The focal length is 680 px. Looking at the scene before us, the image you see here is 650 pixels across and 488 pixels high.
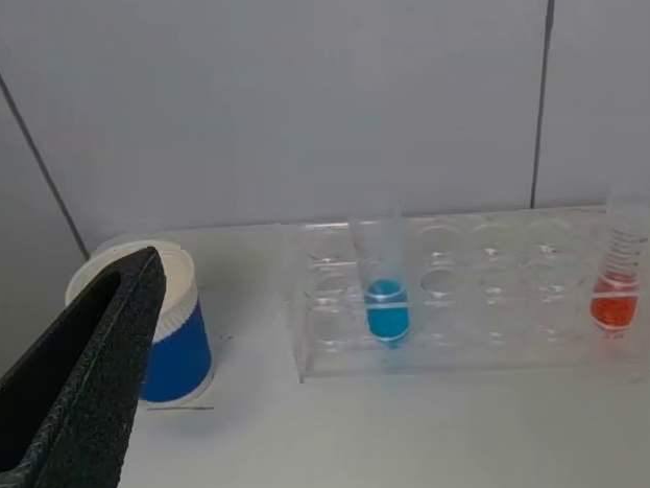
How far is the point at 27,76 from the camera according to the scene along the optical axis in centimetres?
53.4

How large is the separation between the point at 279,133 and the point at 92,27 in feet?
0.50

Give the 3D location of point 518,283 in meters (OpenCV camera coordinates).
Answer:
(0.142, 0.029, 0.485)

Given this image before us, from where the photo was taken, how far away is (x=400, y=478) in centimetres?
40.3

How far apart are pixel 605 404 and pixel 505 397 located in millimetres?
65

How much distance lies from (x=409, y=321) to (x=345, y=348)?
0.05 metres

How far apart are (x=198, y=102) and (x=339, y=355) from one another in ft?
0.74

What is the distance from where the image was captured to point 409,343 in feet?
1.53

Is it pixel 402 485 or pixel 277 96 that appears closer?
pixel 402 485

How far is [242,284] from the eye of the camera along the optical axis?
1.859 feet

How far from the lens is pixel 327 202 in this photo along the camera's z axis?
1.940 ft

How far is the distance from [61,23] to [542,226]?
15.45 inches

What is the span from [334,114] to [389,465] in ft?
0.88

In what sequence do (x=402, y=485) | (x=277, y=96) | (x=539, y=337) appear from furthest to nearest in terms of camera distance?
(x=277, y=96) → (x=539, y=337) → (x=402, y=485)

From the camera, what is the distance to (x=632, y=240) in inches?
17.88

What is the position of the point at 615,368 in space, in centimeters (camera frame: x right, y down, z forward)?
(19.9, 8.5, 44.2)

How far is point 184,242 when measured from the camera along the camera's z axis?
2.026 feet

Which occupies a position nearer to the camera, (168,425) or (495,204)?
(168,425)

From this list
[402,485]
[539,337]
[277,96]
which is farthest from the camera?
[277,96]

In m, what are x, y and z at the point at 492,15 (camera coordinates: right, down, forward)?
(0.118, -0.158, 0.470)

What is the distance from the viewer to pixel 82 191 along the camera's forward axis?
608 millimetres

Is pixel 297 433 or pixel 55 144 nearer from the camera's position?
pixel 297 433

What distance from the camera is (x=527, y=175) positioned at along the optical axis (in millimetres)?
556
